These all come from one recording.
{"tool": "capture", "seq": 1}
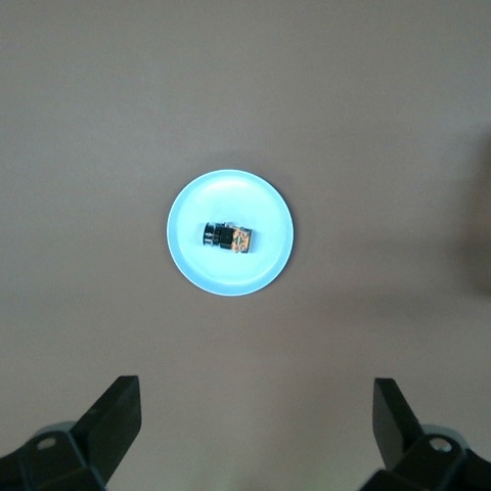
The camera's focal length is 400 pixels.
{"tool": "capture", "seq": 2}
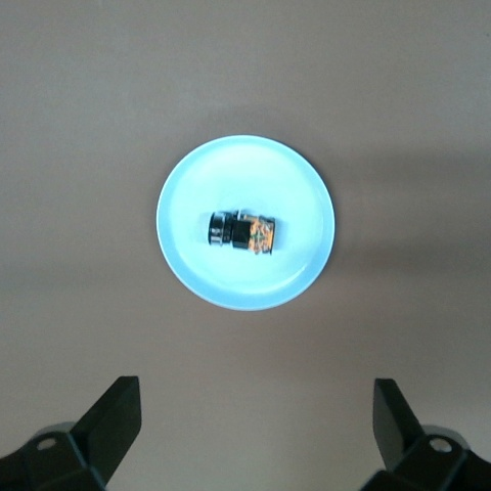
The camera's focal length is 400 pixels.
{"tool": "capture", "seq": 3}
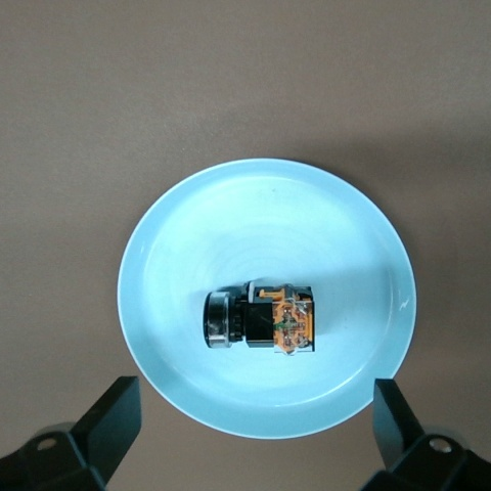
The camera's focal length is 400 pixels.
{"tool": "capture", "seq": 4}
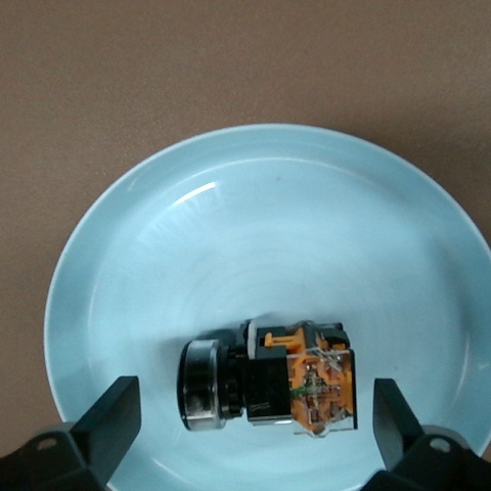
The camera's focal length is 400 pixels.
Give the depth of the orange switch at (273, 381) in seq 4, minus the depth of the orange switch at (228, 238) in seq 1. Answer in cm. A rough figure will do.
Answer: -42 centimeters.
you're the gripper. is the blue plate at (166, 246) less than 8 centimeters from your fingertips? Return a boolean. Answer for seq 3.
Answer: False
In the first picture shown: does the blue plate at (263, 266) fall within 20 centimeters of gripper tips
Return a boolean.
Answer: False
